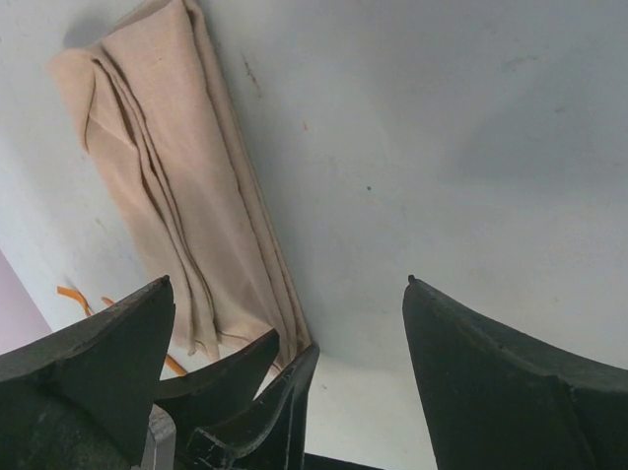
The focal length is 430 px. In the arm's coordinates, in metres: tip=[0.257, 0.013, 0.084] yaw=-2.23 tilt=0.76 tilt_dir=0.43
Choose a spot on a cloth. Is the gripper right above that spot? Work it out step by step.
Cloth: at (139, 83)
Spot straight below the gripper: (391, 206)
Offset right in the image: about -0.184 m
Offset up in the image: about 0.030 m
Image right, in the arm's axes = (cos(yaw), sin(yaw)) = (cos(-2.23), sin(-2.23)) = (-0.612, -0.790)
Image up, in the arm's axes = (-sin(yaw), cos(yaw)) = (0.790, -0.612)
Move = offset right * image right + offset up * image up = -0.184 * (-0.612, -0.790) + 0.030 * (0.790, -0.612) = (0.136, 0.127) m
Goal = tip + move = (0.257, 0.013) + (0.136, 0.127) = (0.393, 0.140) m
Length of the move = sqrt(0.136^2 + 0.127^2) = 0.186 m
Lined up (within 0.02 m)? 0.186 >= 0.02, so no
